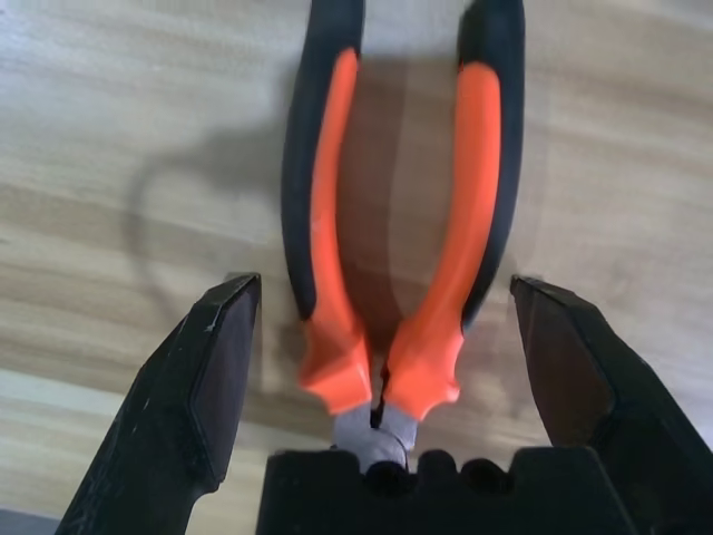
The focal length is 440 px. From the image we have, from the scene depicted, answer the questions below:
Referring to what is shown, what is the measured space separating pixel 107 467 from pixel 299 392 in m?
0.073

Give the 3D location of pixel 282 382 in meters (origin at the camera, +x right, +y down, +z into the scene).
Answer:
(-0.021, 0.035, 0.133)

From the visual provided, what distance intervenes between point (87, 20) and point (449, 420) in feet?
0.484

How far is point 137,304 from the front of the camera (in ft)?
0.419

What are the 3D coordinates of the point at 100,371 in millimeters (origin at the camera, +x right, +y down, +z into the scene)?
(-77, 32, 133)

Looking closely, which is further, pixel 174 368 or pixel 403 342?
pixel 403 342

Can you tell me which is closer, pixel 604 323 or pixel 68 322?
pixel 604 323

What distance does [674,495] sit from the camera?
6.5 centimetres

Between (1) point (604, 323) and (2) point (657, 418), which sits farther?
(1) point (604, 323)

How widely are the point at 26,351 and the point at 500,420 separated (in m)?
0.146

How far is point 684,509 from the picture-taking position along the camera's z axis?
6.3 cm

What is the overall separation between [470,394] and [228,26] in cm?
12.1

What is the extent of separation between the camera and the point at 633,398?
0.248ft

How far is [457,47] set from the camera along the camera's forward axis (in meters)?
0.109

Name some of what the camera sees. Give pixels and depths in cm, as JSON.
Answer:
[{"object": "pliers", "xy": [472, 184], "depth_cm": 10.2}]

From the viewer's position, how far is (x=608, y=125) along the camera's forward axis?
113mm

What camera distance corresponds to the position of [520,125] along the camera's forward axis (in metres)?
0.103

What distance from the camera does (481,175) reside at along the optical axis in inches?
4.00
